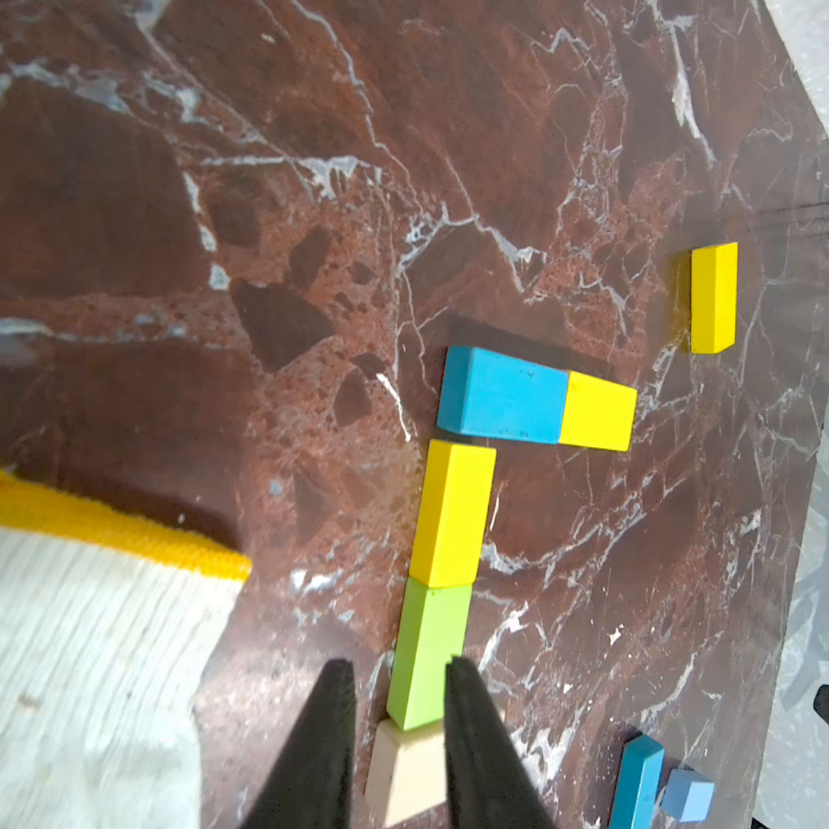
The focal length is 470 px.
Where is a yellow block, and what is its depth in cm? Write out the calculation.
Position in the image: (456, 487)
Opposite edges: (441, 587), (464, 445)
Size in the image = √((464 − 441)² + (587 − 445)²) = 144 px
True size ≈ 5.0 cm
Depth = focal length × true size ÷ size in the image = 470 × 5.0 ÷ 144 = 16.3 cm
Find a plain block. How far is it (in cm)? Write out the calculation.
Position in the image: (433, 624)
Opposite edges: (416, 727), (438, 589)
Size in the image = √((438 − 416)² + (727 − 589)²) = 140 px
True size ≈ 4.9 cm
Depth = focal length × true size ÷ size in the image = 470 × 4.9 ÷ 140 = 16.4 cm
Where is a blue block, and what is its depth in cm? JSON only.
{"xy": [503, 397], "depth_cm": 17.9}
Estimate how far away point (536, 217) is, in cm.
20.1
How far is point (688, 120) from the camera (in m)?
0.268
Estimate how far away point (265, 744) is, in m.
0.152
